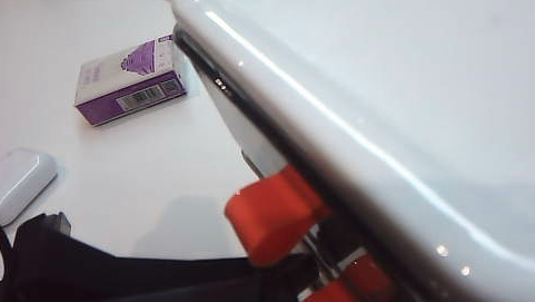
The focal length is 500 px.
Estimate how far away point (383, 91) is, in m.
0.088
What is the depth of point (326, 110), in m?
0.088
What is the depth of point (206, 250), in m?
0.269
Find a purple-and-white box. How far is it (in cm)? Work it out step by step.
Location: (132, 79)
Edges: (75, 99), (174, 65)
Apparent size = sqrt((174 - 75)^2 + (99 - 65)^2) = 105 px
Actual size ≈ 7.5 cm
Distance from the camera = focal length * actual size / apparent size = 500 * 7.5 / 105 = 35.7 cm
